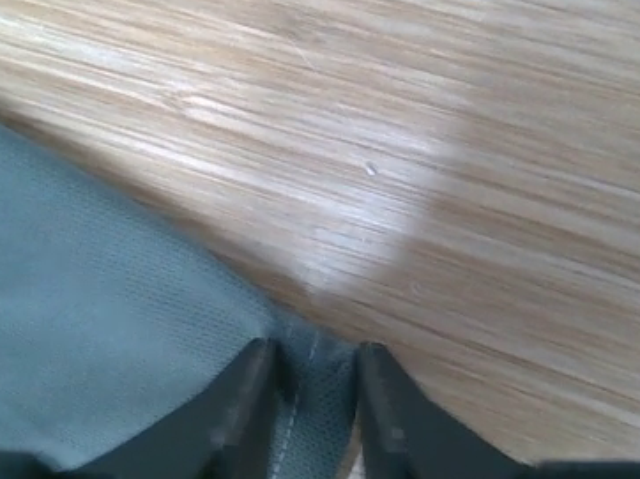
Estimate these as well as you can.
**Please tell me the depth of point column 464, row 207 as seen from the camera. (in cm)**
about 14.3 centimeters

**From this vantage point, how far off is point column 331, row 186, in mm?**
about 152 millimeters

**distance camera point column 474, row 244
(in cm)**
about 14.4 centimeters

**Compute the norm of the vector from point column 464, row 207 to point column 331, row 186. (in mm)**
about 29 millimeters

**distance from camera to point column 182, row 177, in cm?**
about 16.2 centimeters

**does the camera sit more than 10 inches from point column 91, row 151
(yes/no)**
no

